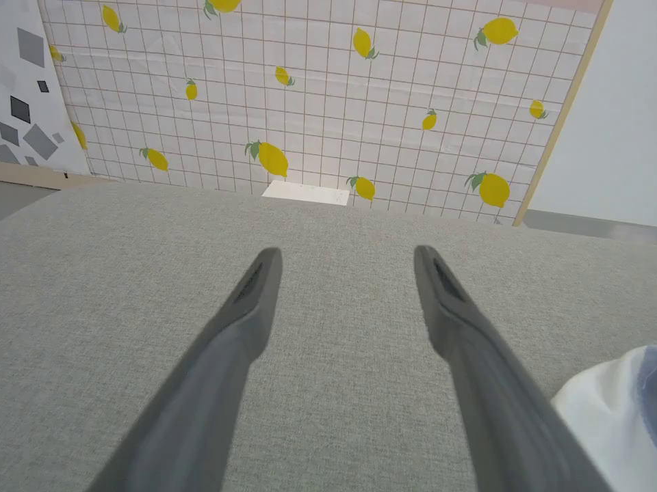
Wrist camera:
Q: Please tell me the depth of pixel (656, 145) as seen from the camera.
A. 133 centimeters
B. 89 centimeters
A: B. 89 centimeters
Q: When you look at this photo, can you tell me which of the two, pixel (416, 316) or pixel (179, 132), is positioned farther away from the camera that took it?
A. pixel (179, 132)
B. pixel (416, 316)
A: A. pixel (179, 132)
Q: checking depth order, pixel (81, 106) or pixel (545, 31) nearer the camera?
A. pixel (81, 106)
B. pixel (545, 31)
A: B. pixel (545, 31)
